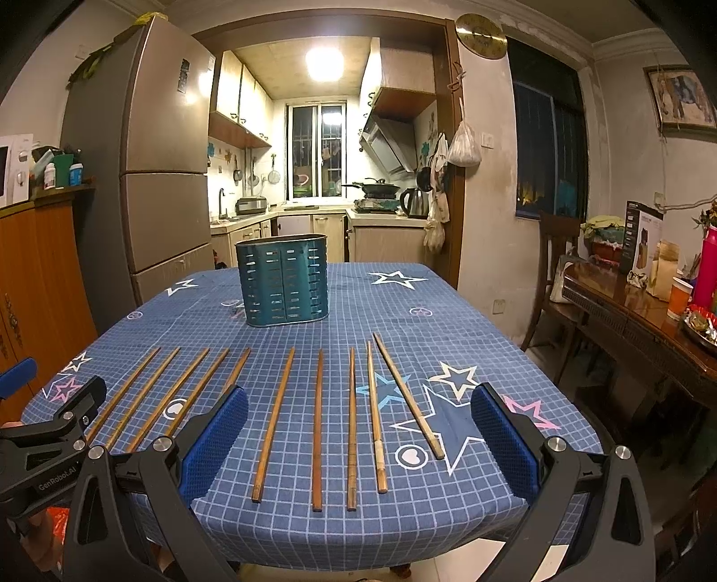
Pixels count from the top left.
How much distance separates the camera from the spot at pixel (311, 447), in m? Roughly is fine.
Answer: 0.22 m
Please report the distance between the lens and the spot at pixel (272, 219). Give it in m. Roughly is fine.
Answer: 2.84 m
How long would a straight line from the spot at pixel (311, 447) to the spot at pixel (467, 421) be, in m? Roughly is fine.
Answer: 0.16 m
